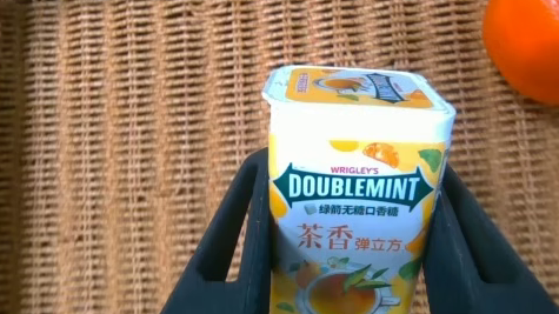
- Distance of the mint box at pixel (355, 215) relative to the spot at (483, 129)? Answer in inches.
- Around 4.6 inches.
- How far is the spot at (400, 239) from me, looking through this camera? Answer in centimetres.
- Around 10.7 centimetres.
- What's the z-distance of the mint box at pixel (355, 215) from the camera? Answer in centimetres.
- Around 10.6 centimetres.
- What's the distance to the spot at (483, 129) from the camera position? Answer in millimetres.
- Around 184 millimetres.
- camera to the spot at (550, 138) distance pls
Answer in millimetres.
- Around 177 millimetres.
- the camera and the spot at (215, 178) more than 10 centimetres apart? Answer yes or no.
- Yes.
